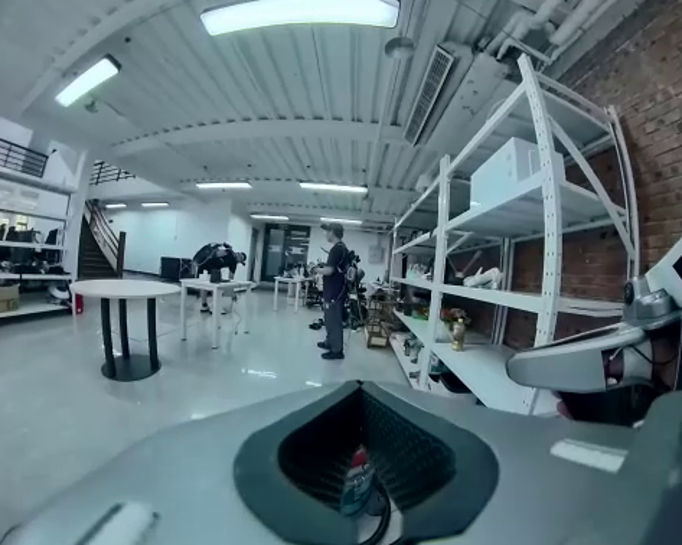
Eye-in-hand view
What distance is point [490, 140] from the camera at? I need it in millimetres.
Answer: approximately 942 millimetres
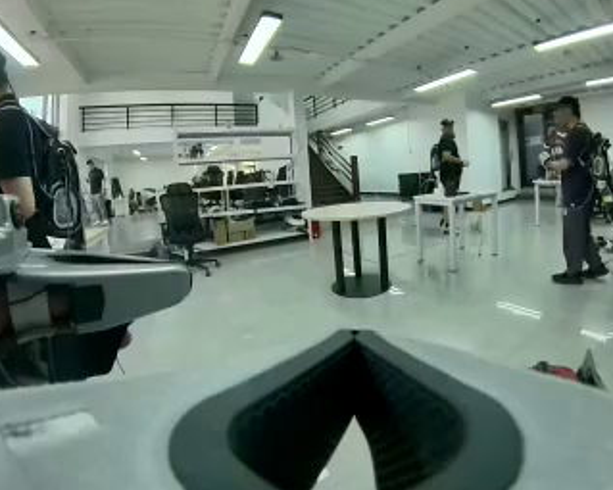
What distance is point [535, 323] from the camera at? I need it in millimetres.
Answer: approximately 1591 millimetres
